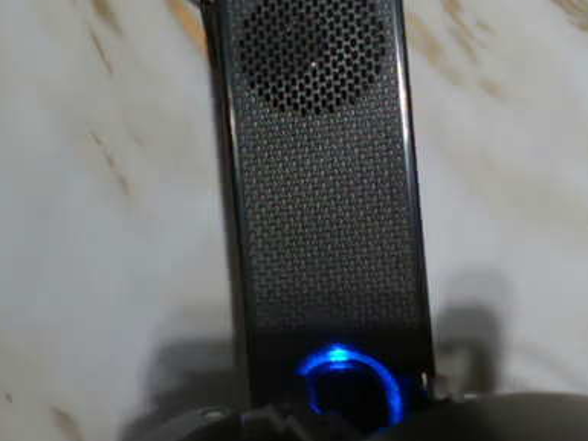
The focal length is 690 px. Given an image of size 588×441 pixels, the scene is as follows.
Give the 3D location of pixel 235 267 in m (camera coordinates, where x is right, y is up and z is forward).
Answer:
(-0.023, -0.019, 0.273)

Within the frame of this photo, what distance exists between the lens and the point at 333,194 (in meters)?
0.21

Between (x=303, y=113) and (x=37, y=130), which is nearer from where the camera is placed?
(x=303, y=113)

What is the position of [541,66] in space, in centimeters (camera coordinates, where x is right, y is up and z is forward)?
(9.8, 6.1, 28.6)

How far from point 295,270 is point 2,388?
13.7 cm

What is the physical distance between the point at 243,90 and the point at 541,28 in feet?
0.43

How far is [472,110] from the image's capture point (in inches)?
11.16

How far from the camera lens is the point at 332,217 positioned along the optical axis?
214 millimetres

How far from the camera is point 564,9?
0.942ft

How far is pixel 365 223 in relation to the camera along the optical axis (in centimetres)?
21.4

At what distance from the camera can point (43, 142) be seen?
10.70 inches

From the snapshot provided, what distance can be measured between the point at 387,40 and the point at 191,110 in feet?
0.29

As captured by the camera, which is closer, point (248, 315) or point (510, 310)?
point (248, 315)

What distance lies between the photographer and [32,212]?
0.887 ft

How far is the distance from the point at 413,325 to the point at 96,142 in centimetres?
14.3

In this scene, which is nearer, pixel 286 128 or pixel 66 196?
pixel 286 128

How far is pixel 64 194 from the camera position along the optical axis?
10.69 inches

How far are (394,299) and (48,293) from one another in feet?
0.46

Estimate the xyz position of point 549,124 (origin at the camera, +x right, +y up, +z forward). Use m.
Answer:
(0.101, 0.038, 0.285)

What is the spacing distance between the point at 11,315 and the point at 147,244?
0.06 meters

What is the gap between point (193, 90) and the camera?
276mm
